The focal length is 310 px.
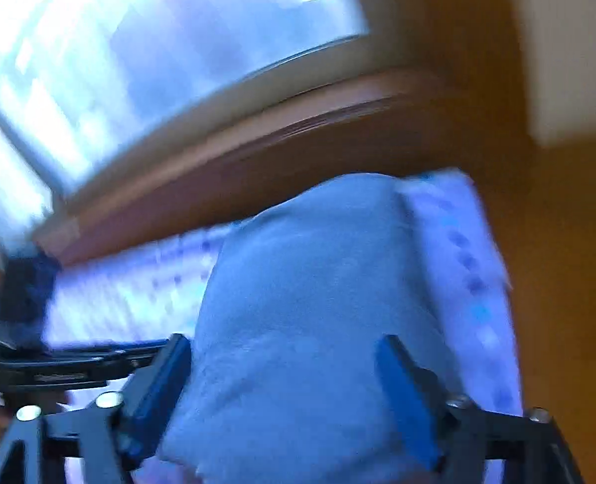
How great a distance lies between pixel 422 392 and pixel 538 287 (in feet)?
0.71

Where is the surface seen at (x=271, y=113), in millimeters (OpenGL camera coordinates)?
(-40, 205, -457)

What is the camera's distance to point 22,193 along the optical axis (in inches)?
26.90

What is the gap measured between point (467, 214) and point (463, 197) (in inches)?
1.03

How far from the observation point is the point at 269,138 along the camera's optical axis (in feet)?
1.40

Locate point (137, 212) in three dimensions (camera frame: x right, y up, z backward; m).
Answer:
(-0.303, 0.059, -0.521)

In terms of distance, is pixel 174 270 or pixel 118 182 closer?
pixel 174 270

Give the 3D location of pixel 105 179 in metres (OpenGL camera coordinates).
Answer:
(-0.452, 0.152, -0.605)

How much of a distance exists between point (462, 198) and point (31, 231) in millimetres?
1238

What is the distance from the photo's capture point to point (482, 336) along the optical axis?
19.8cm

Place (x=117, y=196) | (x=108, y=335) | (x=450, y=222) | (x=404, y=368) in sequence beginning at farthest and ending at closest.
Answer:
(x=117, y=196), (x=108, y=335), (x=450, y=222), (x=404, y=368)

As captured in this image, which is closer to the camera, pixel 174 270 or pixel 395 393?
pixel 395 393

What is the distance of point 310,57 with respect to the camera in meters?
0.43

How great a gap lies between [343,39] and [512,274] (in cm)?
42.2

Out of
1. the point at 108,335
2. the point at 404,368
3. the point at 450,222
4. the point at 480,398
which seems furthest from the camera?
the point at 108,335

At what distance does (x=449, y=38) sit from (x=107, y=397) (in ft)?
1.56

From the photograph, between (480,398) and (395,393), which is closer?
(395,393)

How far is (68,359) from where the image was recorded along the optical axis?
180 millimetres

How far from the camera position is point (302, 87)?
463 millimetres

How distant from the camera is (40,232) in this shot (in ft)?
2.47

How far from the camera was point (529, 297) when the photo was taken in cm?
20.1

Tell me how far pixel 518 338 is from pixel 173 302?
1.262ft

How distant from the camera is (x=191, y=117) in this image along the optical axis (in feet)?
1.68
